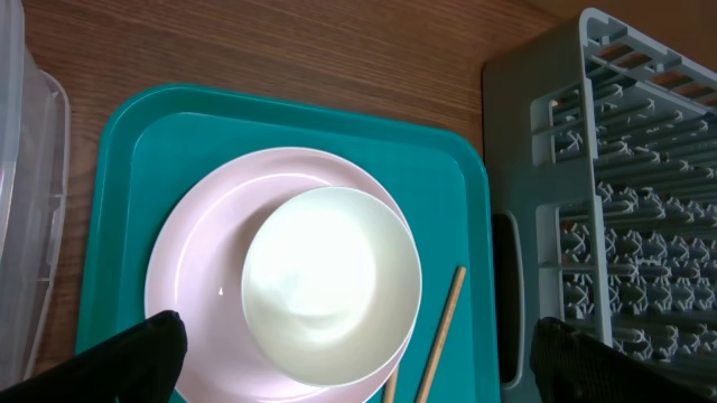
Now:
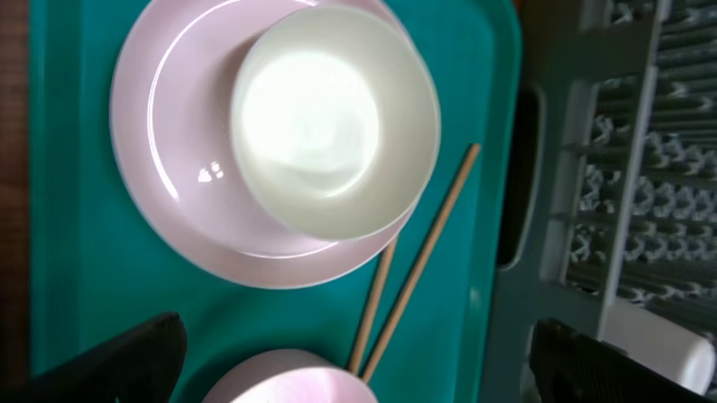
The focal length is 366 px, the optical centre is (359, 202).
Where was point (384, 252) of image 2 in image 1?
[387, 384]
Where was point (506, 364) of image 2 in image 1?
out of view
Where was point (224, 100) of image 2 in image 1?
[236, 263]
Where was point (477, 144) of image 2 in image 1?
[464, 268]
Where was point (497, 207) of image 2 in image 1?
[492, 324]
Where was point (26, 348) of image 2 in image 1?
out of view
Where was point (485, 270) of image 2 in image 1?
[491, 388]
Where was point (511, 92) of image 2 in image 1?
[486, 217]
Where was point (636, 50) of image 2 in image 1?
[580, 182]
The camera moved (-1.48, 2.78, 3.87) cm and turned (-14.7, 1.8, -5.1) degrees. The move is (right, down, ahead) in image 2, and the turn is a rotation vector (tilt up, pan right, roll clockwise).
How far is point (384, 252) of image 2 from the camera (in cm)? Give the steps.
Same point in image 1: (387, 384)
Lens distortion: small
With the camera's turn undone = (387, 384) rotated by (14.7, -1.8, 5.1) degrees = (363, 279)
Parallax in y = 279 − 252 = 27 px
Pixels from centre = 279 − 202 = 77 px
Depth = (focal length × move down − pixels from centre × move ahead) ÷ parallax = (366 × 2.78 − 77 × 3.87) ÷ 27 = (1017.48 − 297.99) ÷ 27 = 719.49 ÷ 27 = 26.6 cm
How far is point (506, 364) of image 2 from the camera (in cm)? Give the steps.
Same point in image 1: out of view, so can't triangulate
Estimated depth ≈ 30.2 cm
